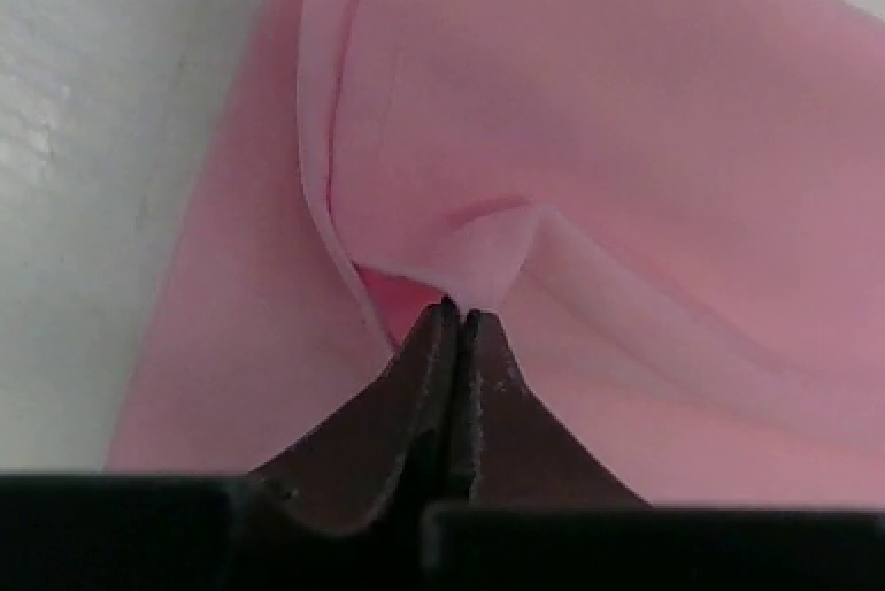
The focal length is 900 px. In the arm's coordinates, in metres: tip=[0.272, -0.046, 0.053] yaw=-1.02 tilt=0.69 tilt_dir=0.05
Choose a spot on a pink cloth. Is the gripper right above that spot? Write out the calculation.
Pink cloth: at (794, 261)
Where the gripper would land: (396, 249)
Offset right in the picture: about 0.102 m
Offset up in the picture: about -0.014 m
Picture right, in the arm's axes = (cos(yaw), sin(yaw)) = (cos(-1.02), sin(-1.02)) = (0.523, -0.852)
Picture up, in the arm's axes = (-sin(yaw), cos(yaw)) = (0.852, 0.523)
Move = offset right * picture right + offset up * picture up = 0.102 * (0.523, -0.852) + (-0.014) * (0.852, 0.523) = (0.041, -0.094) m
Target = tip + move = (0.272, -0.046) + (0.041, -0.094) = (0.313, -0.140) m
Length of the move = sqrt(0.041^2 + (-0.094)^2) = 0.103 m
Lined up (within 0.02 m)? 0.103 >= 0.02, so no
